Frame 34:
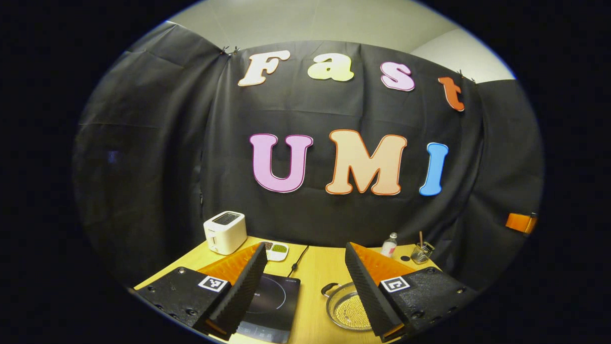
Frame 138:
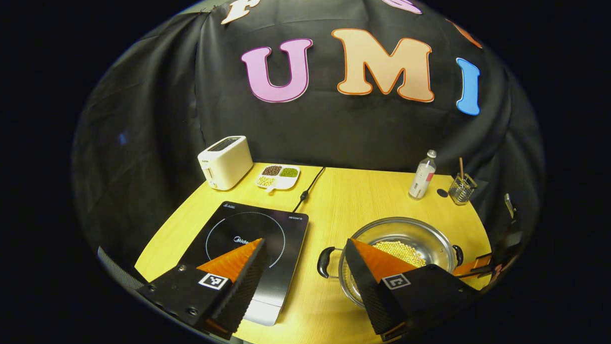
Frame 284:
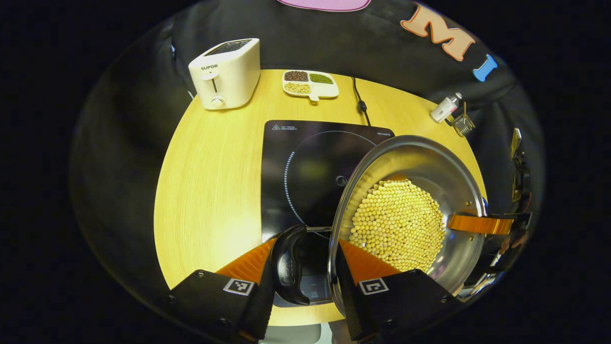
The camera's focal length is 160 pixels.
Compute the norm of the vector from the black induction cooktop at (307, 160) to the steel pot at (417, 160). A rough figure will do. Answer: About 16 centimeters.
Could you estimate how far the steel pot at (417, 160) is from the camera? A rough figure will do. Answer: Depth: 17 centimeters.
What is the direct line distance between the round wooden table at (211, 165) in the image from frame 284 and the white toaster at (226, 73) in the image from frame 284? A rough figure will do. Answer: My estimate is 20 centimeters.
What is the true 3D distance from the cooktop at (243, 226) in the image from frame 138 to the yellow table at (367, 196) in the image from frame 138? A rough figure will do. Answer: It's about 37 centimeters.
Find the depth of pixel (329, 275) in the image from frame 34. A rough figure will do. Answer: Estimated at 49 centimeters.
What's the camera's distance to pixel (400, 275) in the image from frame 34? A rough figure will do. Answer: Depth: 7 centimeters.
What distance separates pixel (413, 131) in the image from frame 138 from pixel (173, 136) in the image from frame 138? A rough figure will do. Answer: My estimate is 106 centimeters.
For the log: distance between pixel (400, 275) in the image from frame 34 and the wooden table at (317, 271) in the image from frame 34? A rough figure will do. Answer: Roughly 57 centimeters in a straight line.
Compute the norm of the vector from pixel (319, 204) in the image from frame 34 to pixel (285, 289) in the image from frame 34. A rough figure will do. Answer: It comes to 42 centimeters.
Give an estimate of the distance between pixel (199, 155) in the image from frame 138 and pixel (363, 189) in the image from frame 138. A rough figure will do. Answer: Around 58 centimeters, point to point.
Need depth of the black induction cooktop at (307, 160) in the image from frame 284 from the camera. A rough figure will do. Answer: It's about 25 centimeters away.
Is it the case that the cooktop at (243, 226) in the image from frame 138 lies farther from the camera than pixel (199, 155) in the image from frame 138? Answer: nope
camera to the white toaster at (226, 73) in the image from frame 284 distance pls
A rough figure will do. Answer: Roughly 21 centimeters from the viewpoint.
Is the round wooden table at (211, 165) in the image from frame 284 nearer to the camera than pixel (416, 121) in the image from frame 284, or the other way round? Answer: The round wooden table at (211, 165) in the image from frame 284, by the look of it.
